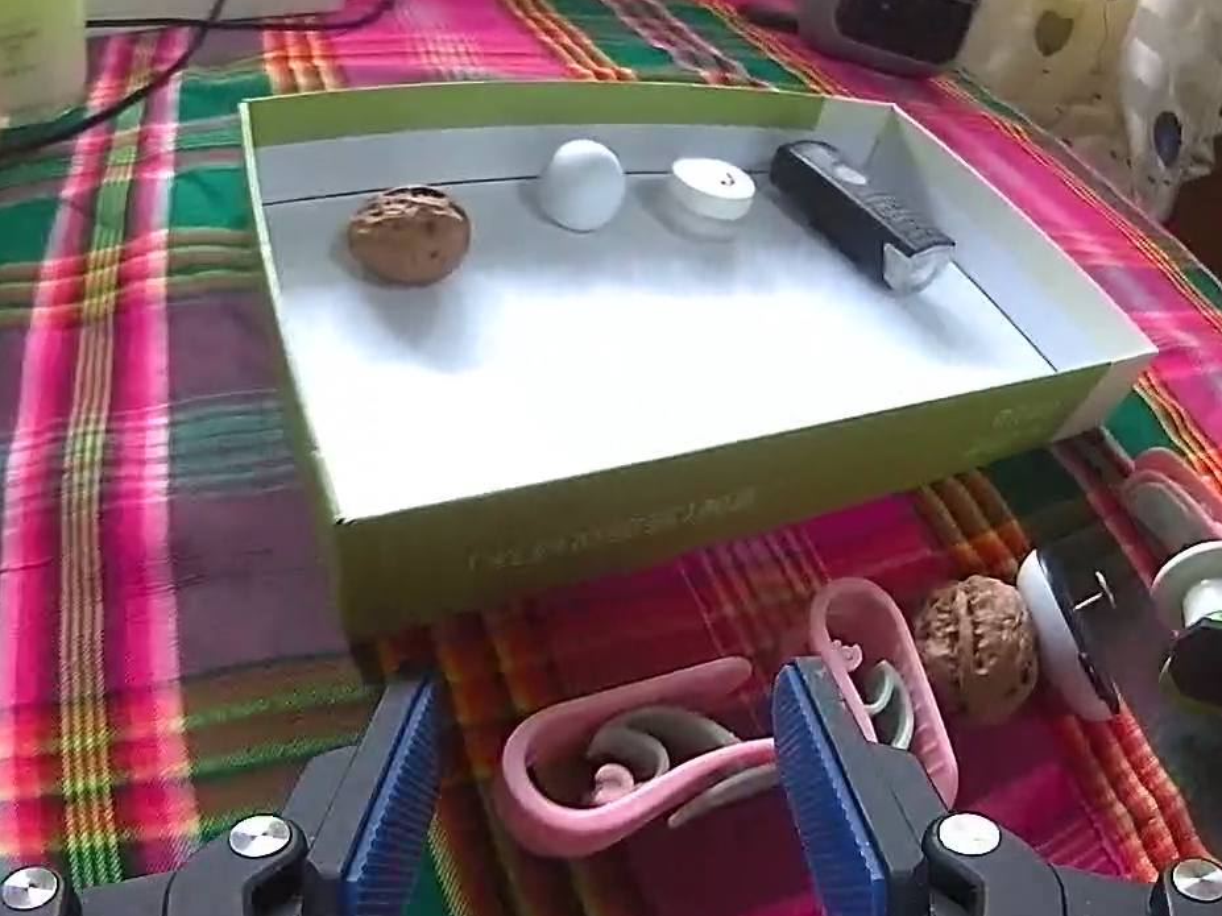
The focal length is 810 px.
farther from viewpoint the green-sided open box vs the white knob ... The white knob.
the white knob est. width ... 24 millimeters.
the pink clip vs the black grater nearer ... The pink clip.
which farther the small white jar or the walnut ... The small white jar.
